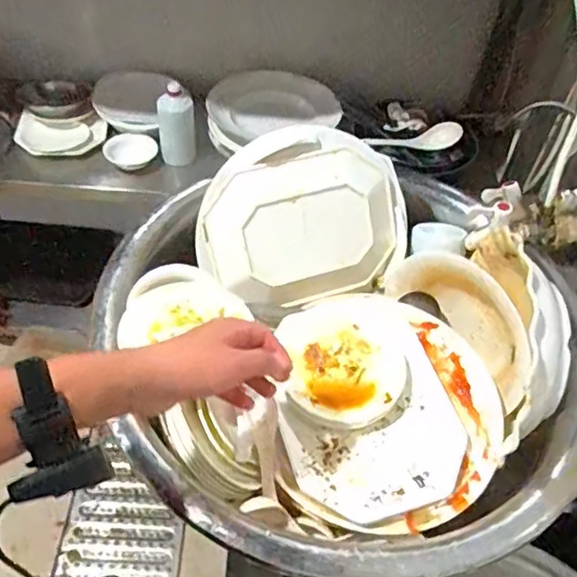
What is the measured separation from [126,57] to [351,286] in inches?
34.57

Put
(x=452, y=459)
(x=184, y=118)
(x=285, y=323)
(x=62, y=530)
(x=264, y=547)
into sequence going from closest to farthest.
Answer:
(x=264, y=547), (x=452, y=459), (x=285, y=323), (x=184, y=118), (x=62, y=530)

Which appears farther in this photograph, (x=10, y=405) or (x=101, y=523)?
(x=101, y=523)

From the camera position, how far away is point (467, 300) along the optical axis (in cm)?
80.3

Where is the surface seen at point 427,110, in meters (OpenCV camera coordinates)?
(0.336, -0.433, 1.432)

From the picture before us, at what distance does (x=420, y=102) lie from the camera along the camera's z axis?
1434 millimetres

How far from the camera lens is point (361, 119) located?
4.735 ft

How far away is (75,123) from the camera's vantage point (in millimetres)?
1394

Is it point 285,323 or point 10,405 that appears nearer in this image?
point 10,405

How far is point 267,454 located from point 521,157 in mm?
926

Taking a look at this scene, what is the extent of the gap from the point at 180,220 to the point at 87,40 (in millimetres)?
754

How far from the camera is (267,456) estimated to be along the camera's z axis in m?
0.65

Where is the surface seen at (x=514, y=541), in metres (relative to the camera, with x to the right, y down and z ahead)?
(0.213, 0.238, 0.555)

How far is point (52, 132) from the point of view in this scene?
54.44 inches

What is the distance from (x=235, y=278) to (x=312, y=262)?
10.4cm

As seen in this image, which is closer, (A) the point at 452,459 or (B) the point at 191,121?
(A) the point at 452,459

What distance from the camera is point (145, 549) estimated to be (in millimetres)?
1430

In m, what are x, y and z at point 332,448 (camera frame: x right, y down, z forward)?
(0.049, 0.178, 0.657)

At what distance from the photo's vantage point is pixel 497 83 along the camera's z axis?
1384 millimetres

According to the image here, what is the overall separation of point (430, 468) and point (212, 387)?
29.9cm

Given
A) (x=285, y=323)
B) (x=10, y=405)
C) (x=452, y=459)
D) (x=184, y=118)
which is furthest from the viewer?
(x=184, y=118)

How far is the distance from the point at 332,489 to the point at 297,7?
98.6 cm

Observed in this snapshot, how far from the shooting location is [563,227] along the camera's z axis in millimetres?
779
